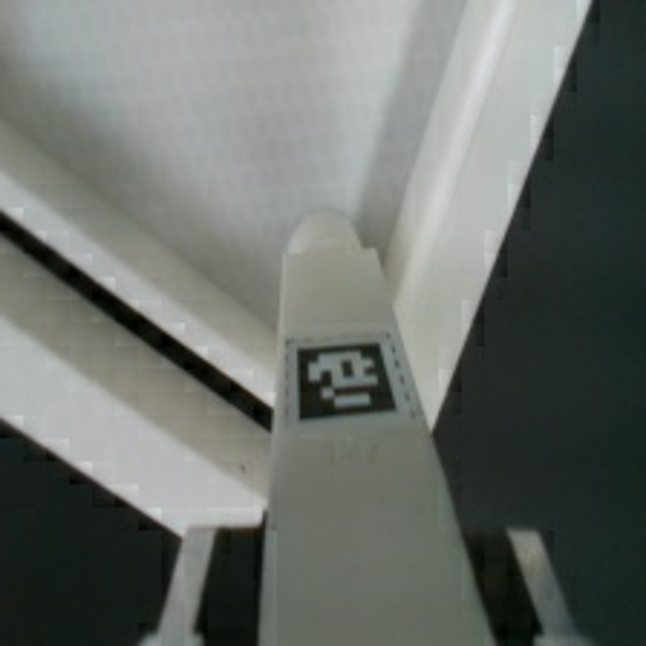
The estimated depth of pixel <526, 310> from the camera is 19.6 centimetres.
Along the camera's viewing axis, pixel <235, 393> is 19.0 centimetres out.
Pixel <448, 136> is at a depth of 15.3 centimetres.
